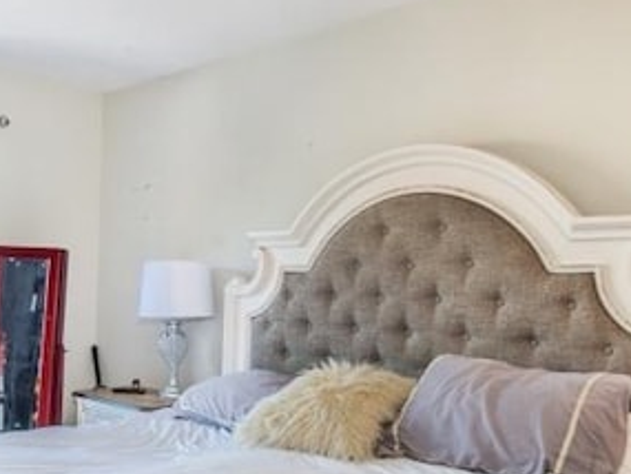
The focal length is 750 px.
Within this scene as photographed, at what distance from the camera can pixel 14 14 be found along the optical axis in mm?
3118

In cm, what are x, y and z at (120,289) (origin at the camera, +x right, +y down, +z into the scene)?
(-108, 29, 406)

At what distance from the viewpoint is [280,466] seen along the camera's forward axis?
6.45ft

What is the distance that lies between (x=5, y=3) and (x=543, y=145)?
212cm

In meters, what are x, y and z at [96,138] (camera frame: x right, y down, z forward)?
(-1.25, -0.55, 4.26)

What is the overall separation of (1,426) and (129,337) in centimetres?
80

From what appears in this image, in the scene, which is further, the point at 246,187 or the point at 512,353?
the point at 246,187

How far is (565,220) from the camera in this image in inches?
94.0

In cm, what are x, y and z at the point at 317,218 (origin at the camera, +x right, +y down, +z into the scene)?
(0, -7, 298)

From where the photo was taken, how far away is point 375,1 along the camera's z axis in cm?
299

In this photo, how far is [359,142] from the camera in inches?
122

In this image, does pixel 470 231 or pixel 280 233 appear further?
pixel 280 233

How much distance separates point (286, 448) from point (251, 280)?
1.25m

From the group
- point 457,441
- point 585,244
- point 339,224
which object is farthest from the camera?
point 339,224

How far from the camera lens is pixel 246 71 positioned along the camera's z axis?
3.54 metres

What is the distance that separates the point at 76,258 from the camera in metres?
4.12

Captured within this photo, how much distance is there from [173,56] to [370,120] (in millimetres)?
1119

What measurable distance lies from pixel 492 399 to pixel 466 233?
0.70 metres

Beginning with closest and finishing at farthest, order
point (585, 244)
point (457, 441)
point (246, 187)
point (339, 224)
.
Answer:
point (457, 441) < point (585, 244) < point (339, 224) < point (246, 187)

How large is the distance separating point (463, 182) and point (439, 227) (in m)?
0.17

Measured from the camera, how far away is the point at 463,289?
2.55m

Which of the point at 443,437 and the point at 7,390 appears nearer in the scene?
the point at 443,437

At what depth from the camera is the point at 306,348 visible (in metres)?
2.94
